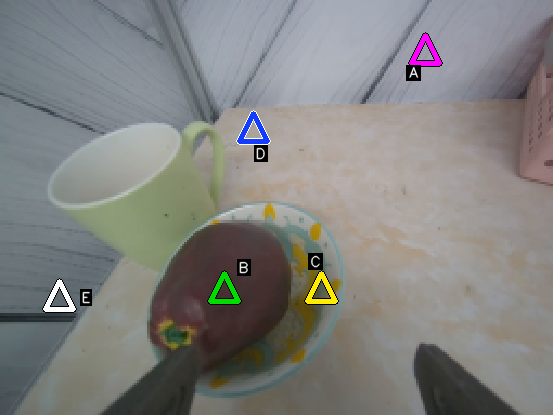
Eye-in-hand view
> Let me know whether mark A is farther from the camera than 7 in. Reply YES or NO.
YES.
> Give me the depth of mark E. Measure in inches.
9.8 in.
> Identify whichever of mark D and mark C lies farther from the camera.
Mark D.
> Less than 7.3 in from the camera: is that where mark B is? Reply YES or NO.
YES.
